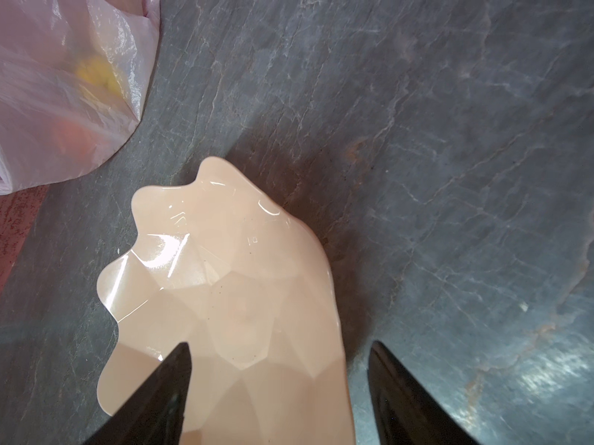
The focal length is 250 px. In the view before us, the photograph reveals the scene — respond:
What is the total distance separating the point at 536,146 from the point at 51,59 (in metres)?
0.436

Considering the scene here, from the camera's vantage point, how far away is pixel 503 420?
0.153 meters

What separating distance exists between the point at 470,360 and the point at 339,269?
9.1 centimetres

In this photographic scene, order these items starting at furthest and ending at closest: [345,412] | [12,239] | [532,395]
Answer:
[12,239] > [532,395] > [345,412]

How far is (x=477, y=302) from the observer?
0.162 meters

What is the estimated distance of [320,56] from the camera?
21.8cm

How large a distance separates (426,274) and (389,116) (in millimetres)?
108

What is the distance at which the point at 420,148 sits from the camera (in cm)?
18.0

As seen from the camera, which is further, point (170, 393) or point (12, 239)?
point (12, 239)

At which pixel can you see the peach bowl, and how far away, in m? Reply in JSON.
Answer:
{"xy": [232, 269], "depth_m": 0.237}

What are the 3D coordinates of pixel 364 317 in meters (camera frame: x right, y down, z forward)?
(0.048, 0.065, 0.188)

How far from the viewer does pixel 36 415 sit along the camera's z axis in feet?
1.389

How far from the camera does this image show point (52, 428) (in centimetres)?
39.3

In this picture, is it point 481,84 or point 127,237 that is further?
point 127,237

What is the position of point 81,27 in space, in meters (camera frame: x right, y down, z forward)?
(-0.255, -0.215, 0.268)

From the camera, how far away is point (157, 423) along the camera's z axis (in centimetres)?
6.8

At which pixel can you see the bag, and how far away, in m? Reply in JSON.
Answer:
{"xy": [19, 96], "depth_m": 0.205}

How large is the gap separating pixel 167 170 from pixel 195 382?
226mm

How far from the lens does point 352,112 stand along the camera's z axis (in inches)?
7.96
